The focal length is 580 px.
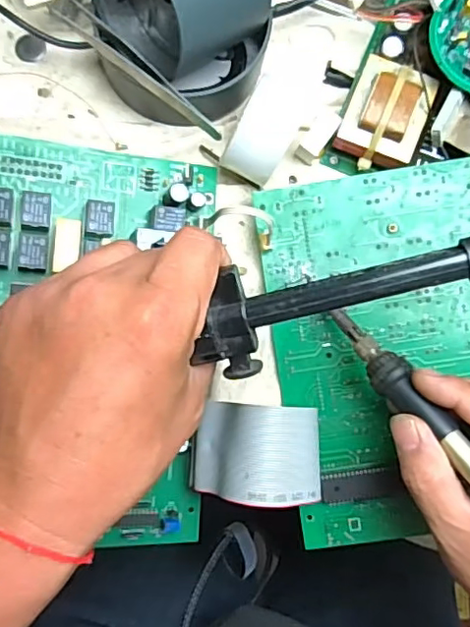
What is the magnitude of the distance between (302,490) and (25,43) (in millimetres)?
328

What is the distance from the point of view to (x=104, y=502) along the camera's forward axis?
0.209 meters

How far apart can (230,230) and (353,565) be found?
0.315 meters

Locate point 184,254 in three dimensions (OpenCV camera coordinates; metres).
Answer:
(-0.019, -0.022, 0.218)

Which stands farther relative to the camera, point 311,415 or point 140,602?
point 140,602

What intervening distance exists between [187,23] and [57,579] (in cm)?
26.4

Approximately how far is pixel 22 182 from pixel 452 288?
0.257 m

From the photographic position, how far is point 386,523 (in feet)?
1.142

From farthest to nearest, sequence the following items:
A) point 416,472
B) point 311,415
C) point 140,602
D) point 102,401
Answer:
point 140,602 → point 311,415 → point 416,472 → point 102,401

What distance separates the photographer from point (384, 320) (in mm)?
347

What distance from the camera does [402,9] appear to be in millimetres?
368

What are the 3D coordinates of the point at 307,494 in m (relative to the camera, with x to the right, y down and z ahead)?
(0.038, 0.097, 0.309)

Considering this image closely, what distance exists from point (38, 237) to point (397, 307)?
0.210m

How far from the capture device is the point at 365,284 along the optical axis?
22.9 cm

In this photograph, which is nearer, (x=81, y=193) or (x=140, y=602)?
(x=81, y=193)

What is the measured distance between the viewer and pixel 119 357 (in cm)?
20.1

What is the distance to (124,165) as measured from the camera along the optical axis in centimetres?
34.3

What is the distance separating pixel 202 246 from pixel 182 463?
6.74 inches

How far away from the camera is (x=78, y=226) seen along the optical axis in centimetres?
31.4

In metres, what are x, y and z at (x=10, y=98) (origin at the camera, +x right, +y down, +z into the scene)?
(-0.142, -0.136, 0.365)

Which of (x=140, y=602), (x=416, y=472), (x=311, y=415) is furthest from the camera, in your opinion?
(x=140, y=602)

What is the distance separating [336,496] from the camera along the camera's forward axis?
34.2 cm
